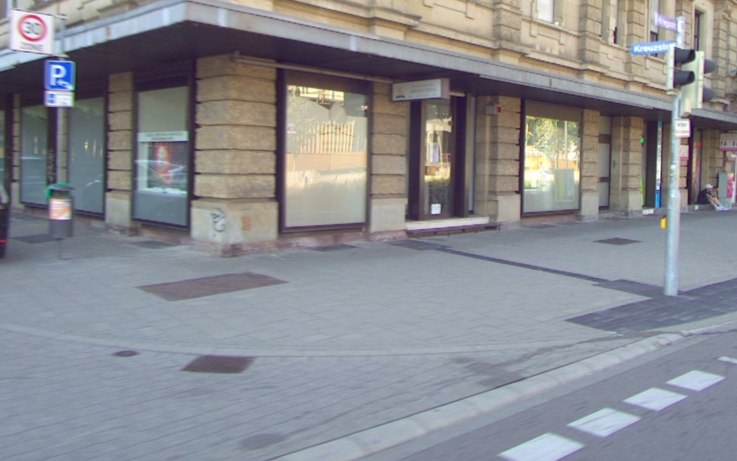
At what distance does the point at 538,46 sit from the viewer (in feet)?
52.0

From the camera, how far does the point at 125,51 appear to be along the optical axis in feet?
33.4

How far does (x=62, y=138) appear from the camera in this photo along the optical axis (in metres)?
14.7

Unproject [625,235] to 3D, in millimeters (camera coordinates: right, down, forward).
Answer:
(5769, 96, 14400)

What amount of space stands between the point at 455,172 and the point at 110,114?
24.7 ft

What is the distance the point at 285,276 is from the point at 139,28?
3.72m

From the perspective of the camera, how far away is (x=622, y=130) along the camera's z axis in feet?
65.5

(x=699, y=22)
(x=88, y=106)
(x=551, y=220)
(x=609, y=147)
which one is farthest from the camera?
(x=699, y=22)

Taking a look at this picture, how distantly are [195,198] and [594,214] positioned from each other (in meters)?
12.1

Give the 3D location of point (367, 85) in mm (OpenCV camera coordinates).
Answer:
(-18, -2668, 12017)

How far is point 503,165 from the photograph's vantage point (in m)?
15.2

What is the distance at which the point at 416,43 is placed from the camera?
1026 cm

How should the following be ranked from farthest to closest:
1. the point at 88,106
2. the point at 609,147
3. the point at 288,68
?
the point at 609,147, the point at 88,106, the point at 288,68

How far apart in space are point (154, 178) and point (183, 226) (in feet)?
3.89

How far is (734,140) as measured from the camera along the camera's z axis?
2527 cm

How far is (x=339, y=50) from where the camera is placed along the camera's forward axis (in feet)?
31.7

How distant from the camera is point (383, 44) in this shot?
384 inches

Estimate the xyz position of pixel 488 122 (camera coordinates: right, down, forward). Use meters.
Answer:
(2.87, -2.48, 15.09)

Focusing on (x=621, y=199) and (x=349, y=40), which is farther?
(x=621, y=199)

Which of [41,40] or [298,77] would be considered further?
[298,77]

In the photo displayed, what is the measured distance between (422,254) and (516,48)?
711cm

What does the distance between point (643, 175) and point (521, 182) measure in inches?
273

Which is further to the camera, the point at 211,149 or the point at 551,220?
the point at 551,220
